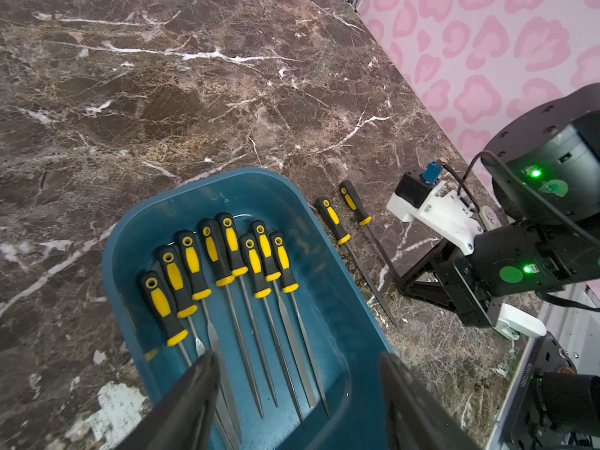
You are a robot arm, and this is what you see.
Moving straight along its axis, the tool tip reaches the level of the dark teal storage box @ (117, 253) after 3.4 inches.
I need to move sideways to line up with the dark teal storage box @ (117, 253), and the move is 4.9 inches left.
